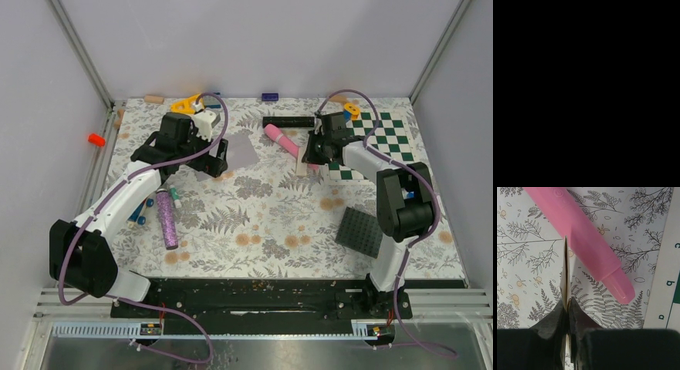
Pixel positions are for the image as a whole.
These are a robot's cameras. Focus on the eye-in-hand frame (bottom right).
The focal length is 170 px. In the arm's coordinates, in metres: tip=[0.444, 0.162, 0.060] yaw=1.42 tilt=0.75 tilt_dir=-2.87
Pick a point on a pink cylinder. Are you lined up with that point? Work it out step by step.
Pink cylinder: at (584, 237)
Where the gripper would land if it went straight down: (584, 286)
Error right in the picture ≈ 0.009 m
Error up in the picture ≈ 0.057 m
Picture right, in the arm's axes = (cos(yaw), sin(yaw)) = (cos(1.42), sin(1.42)) = (0.150, 0.989)
Picture up, in the arm's axes = (-sin(yaw), cos(yaw)) = (-0.989, 0.150)
Move = error right × picture right + error up × picture up = 0.009 × (0.150, 0.989) + 0.057 × (-0.989, 0.150) = (-0.055, 0.017) m
Target = tip + move = (0.444, 0.162) + (-0.055, 0.017) = (0.389, 0.179) m
Distance to move = √((-0.055)² + 0.017²) = 0.058 m
Lined up (within 0.02 m)? 0.058 ≥ 0.02, so no
